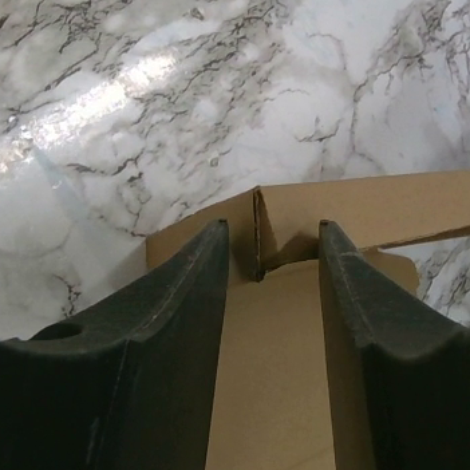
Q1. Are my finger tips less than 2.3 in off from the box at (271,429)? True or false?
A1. False.

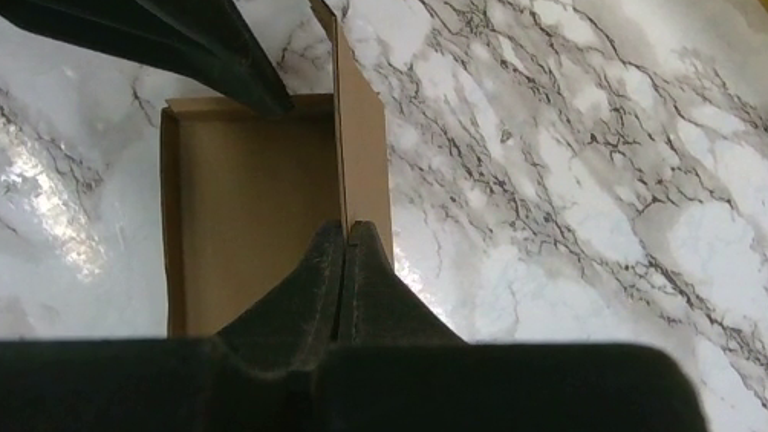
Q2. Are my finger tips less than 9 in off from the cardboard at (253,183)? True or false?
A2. True.

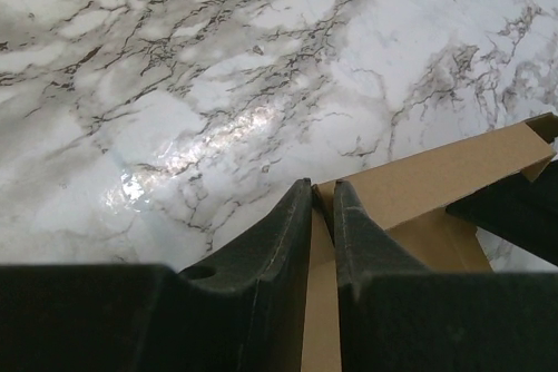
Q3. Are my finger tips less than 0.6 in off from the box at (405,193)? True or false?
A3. False.

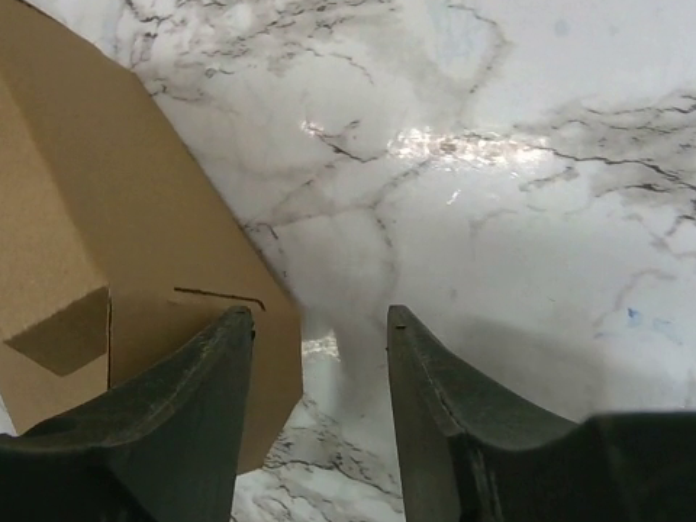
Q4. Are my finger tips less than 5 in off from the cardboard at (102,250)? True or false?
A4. True.

